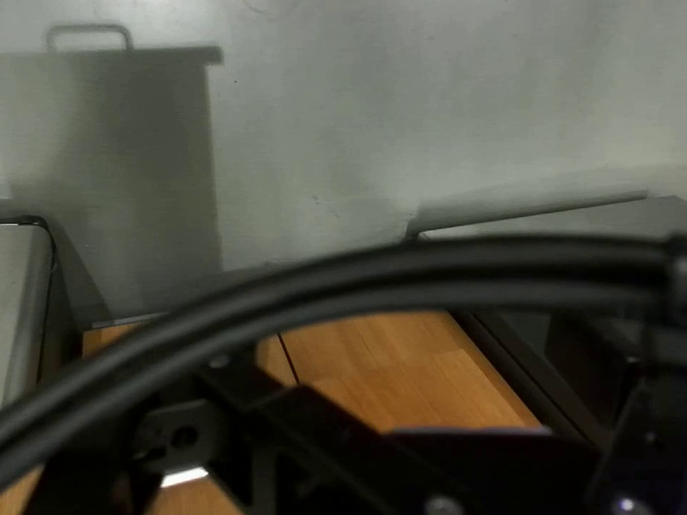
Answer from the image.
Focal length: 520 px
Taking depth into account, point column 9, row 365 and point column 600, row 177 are 136.0 centimeters apart.
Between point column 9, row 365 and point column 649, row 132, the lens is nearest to point column 9, row 365.
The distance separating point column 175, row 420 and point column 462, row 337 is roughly 94.6 centimeters.
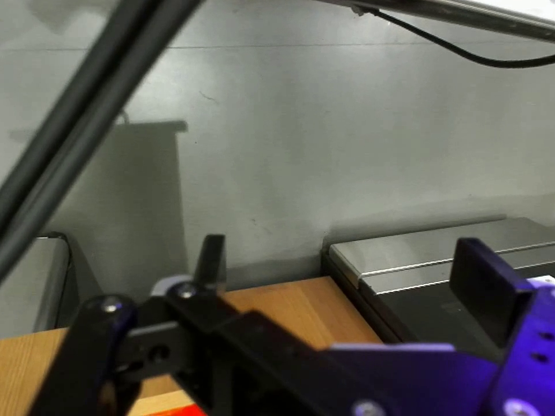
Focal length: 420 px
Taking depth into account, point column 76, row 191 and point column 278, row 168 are 54.8 centimeters apart.
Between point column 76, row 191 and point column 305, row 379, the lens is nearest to point column 305, row 379.
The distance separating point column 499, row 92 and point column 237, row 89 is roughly 84.7 centimeters.
